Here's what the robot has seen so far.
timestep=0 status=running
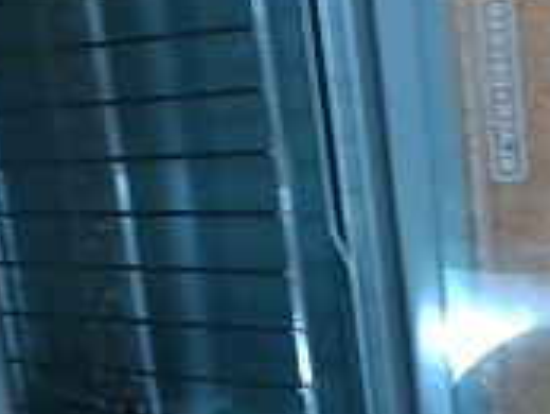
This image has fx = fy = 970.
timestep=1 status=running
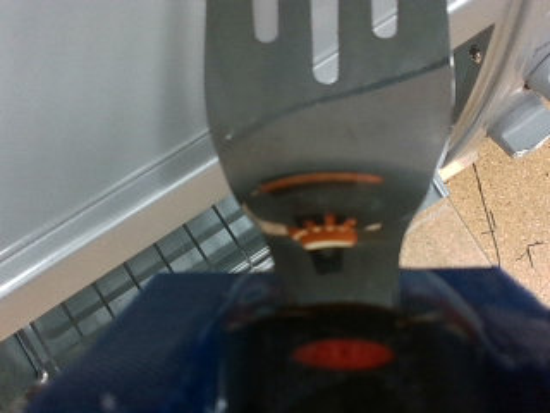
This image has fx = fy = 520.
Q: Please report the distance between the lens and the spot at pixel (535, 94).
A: 29.0 cm.
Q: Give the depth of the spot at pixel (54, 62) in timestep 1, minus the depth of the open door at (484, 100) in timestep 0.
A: -19.9 cm.
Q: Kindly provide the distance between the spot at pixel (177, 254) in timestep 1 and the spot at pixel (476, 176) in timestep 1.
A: 24.6 cm.
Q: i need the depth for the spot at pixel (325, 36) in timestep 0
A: 31.4 cm.
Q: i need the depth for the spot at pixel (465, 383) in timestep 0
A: 33.6 cm.
